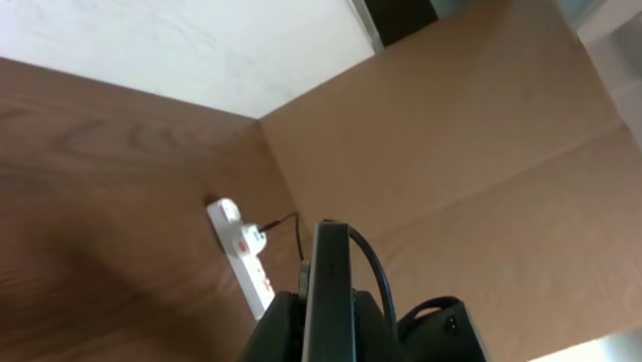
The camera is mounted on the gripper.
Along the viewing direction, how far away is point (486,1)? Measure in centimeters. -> 96.8
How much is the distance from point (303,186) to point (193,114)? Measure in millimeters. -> 387
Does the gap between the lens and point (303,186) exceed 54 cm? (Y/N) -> Y
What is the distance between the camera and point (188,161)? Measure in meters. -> 0.741
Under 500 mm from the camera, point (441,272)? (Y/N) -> N
